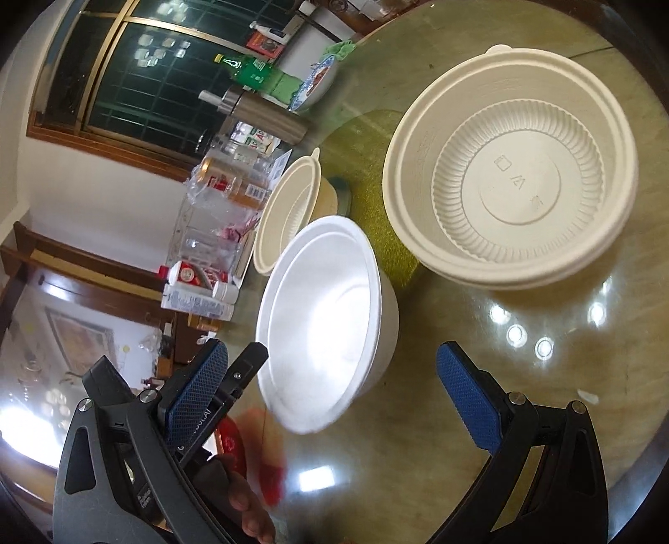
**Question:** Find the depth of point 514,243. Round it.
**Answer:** Roughly 11 cm.

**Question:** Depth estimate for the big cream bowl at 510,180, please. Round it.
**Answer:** Roughly 12 cm.

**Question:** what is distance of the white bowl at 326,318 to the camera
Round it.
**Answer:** Roughly 22 cm.

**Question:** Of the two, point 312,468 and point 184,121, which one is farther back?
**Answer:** Point 184,121.

